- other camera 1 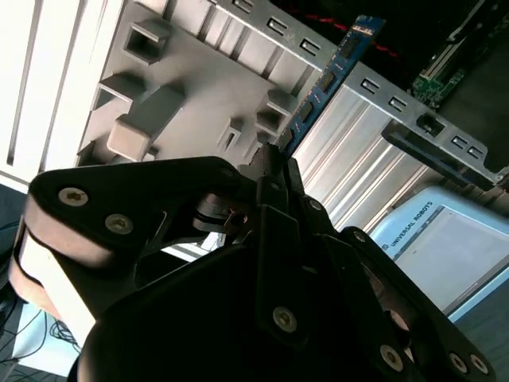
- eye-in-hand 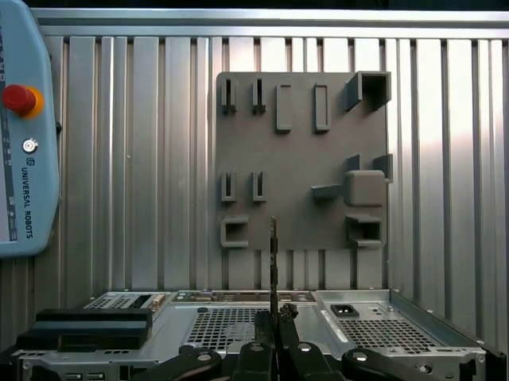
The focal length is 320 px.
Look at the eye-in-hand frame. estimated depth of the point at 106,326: 0.243 meters.
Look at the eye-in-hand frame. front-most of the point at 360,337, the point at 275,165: The point at 360,337.
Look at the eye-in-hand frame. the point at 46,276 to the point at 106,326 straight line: 0.193 meters.
